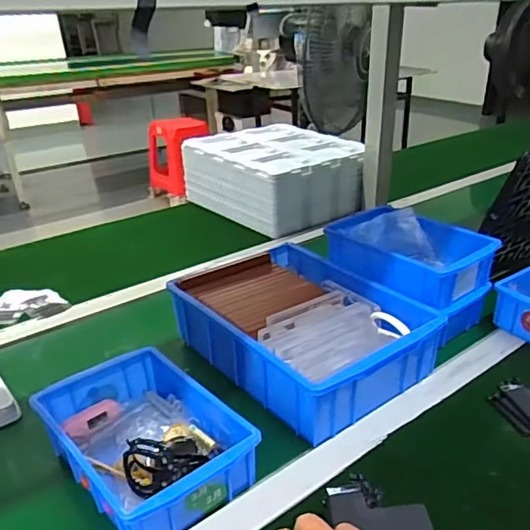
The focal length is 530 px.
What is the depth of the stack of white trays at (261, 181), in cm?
115.7
